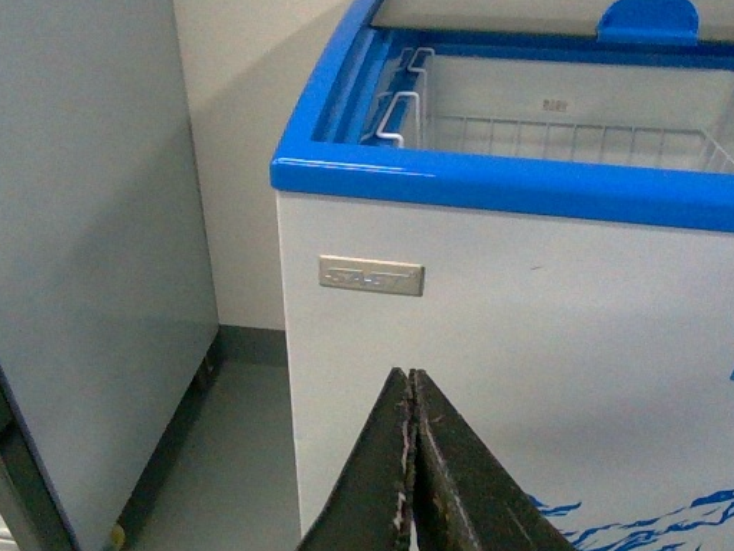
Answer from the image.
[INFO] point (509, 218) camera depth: 13.5 inches
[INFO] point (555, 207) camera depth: 13.1 inches
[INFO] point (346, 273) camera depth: 15.1 inches
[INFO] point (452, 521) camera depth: 2.8 inches
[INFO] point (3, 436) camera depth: 23.6 inches
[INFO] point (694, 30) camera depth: 18.9 inches
